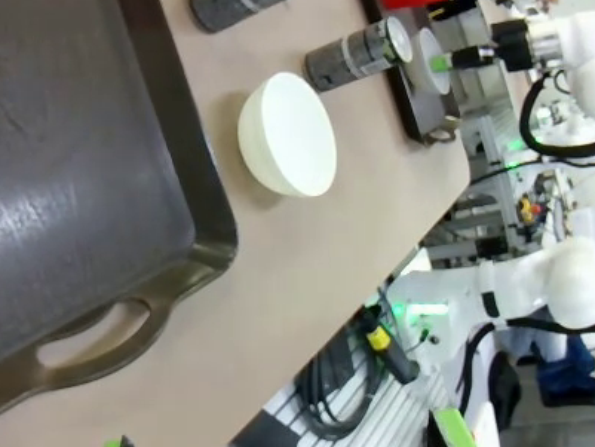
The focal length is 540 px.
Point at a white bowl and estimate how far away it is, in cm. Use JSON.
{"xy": [285, 132], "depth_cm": 45.0}
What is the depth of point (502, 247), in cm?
251.3
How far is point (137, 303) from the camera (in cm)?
35.1
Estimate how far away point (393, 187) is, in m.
0.739
